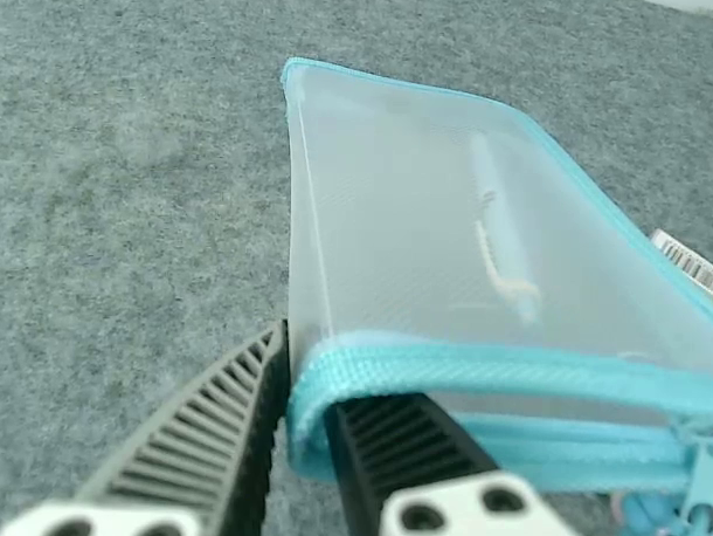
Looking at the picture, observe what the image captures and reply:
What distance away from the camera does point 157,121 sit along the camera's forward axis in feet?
0.807

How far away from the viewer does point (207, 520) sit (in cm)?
7.4

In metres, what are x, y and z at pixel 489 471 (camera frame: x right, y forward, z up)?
(0.020, 0.081, -0.031)

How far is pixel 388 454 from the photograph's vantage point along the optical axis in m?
0.087

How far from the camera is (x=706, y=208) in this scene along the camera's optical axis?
0.255m

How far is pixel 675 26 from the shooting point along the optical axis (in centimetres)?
32.2

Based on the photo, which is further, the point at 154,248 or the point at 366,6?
the point at 366,6

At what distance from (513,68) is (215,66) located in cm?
15.9

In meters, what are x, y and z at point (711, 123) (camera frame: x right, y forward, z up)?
(0.189, 0.283, 0.077)

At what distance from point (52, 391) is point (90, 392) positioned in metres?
0.013

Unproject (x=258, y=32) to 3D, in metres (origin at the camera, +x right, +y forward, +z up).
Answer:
(-0.052, 0.281, 0.125)

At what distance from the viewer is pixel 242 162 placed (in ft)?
0.788

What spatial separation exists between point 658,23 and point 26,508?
0.397 meters

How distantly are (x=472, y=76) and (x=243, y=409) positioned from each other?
0.794 ft

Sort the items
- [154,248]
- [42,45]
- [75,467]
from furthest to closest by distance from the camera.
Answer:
[42,45], [154,248], [75,467]

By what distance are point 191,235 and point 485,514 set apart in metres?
0.177

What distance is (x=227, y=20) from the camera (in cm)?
28.3

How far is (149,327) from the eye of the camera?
19.9 cm

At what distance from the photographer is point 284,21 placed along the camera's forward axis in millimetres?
288

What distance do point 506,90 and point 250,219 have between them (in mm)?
156

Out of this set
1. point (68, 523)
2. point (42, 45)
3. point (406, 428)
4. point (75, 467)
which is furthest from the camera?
point (42, 45)

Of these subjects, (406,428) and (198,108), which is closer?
(406,428)

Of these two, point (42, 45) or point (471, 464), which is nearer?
point (471, 464)
